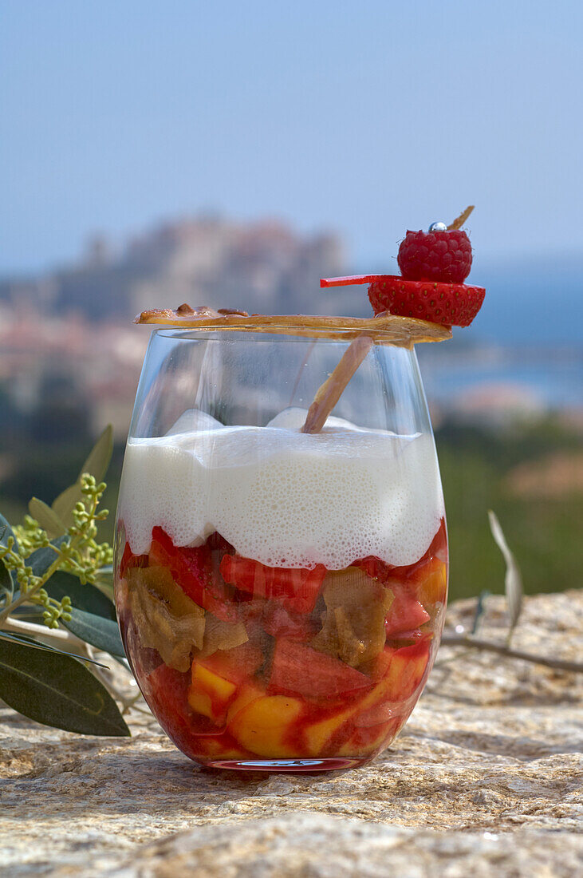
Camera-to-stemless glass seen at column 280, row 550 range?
34.3 cm

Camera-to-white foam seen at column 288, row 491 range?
34.5 cm

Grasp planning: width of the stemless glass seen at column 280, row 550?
8.3 cm

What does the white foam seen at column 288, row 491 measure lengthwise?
7.9 cm

